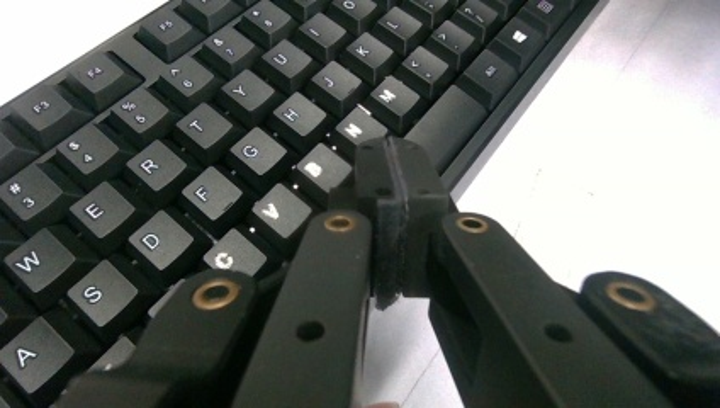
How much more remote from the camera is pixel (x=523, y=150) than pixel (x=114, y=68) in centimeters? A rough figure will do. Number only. 3
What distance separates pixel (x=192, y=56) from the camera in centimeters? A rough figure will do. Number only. 13
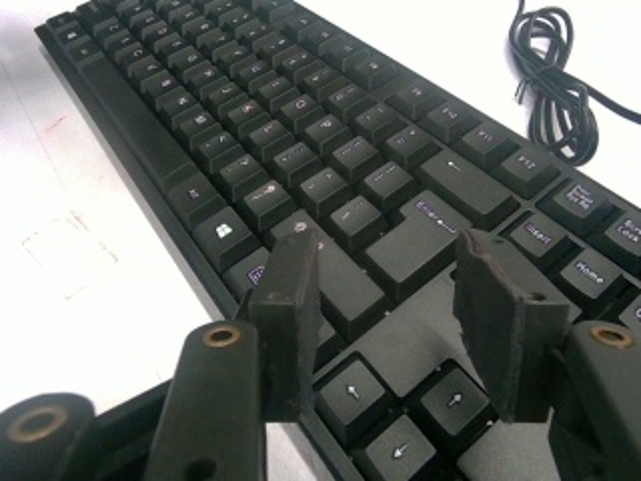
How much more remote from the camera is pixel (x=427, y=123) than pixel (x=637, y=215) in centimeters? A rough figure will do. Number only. 4
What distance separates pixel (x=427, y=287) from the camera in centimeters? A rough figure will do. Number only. 13
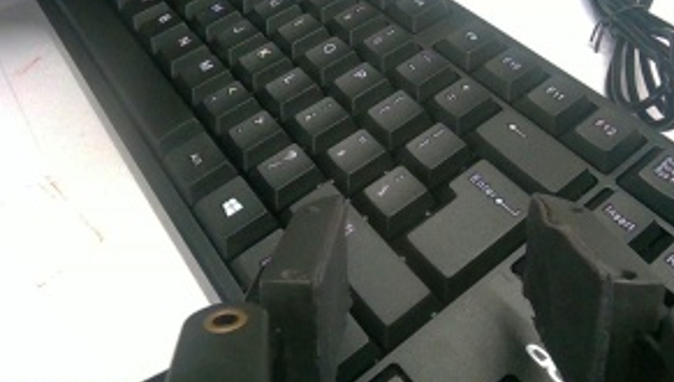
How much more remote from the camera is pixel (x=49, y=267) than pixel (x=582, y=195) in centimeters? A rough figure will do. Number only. 4
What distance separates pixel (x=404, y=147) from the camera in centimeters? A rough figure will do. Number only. 15
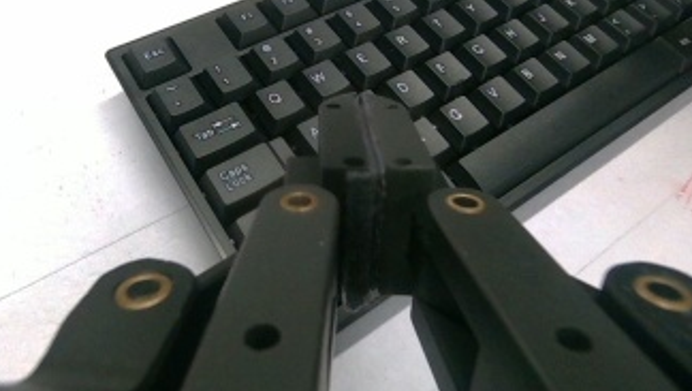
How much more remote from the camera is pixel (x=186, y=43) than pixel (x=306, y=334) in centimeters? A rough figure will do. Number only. 11
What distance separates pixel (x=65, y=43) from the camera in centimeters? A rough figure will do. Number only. 18
